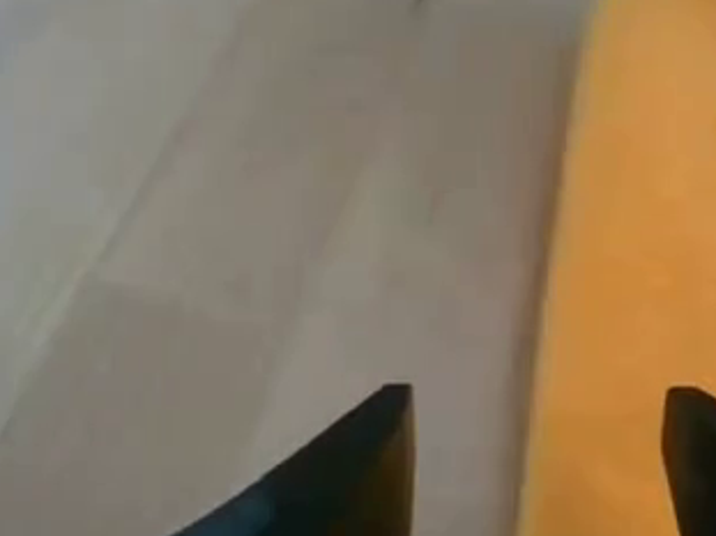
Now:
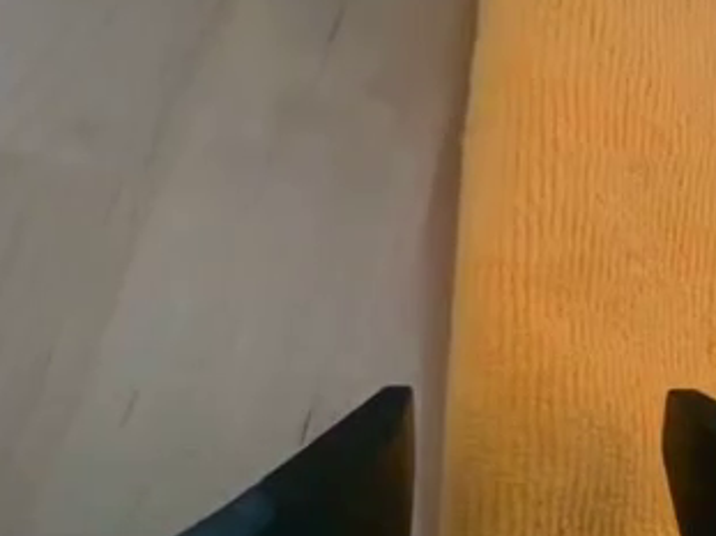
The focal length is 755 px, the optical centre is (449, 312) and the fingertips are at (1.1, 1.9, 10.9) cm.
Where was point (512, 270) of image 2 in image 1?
[575, 428]
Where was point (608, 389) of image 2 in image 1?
out of view
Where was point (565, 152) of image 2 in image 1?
[622, 324]
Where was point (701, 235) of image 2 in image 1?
out of view
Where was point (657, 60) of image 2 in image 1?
[704, 236]
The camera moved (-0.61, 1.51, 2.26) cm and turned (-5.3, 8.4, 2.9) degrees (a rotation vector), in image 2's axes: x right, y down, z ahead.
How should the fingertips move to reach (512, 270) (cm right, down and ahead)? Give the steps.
Same point in image 1: (575, 428)
Lens distortion: small
With the camera's turn undone = (575, 428) rotated by (5.3, -8.4, -2.9) degrees = (466, 353)
Parallax in y = 353 - 270 = 83 px
Pixels from centre = 353 - 312 = 41 px
Depth = (focal length · move down - pixels from centre · move ahead) / parallax = (755 · 1.51 - 41 · 2.26) / 83 = (1140.05 - 92.66) / 83 = 1047.39 / 83 = 12.6 cm
Right of the camera = (x - centre x) · depth / focal length = (512 - 449) · 12.6 / 755 = 1.1 cm
Down from the camera = (y - centre y) · depth / focal length = (270 - 312) · 12.6 / 755 = -0.7 cm
Offset = (right, down, depth) - fingertips = (1.1, -0.7, 12.6) - (1.1, 1.9, 10.9) = (0.0, -2.6, 1.7) cm
Between the fingers? no
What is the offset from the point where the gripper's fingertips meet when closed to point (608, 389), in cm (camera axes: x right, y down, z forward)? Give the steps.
Same point in image 1: out of view, so can't triangulate
Depth ≈ 13.0 cm
Right of the camera = (x - centre x) · depth / focal length = (608 - 449) · 13.0 / 755 = 2.7 cm
Down from the camera = (y - centre y) · depth / focal length = (389 - 312) · 13.0 / 755 = 1.3 cm
Offset = (right, down, depth) - fingertips = (2.7, 1.3, 13.0) - (1.1, 1.9, 10.9) = (1.6, -0.6, 2.1) cm
Between the fingers? no
